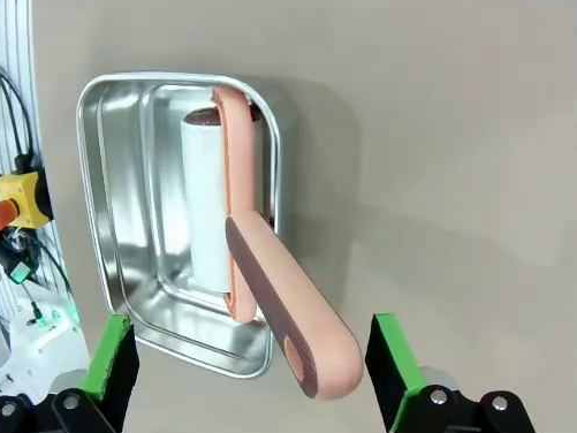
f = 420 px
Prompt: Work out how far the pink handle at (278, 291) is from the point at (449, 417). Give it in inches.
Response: 2.9

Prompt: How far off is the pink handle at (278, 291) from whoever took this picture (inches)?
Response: 5.6

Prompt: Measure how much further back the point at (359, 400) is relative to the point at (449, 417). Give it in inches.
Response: 8.3

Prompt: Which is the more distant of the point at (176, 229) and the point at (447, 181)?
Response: point at (176, 229)

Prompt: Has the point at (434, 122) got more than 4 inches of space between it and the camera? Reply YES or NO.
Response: YES

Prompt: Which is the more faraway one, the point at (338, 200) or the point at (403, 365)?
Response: point at (338, 200)

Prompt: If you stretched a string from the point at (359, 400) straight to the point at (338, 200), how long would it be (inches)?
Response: 6.4

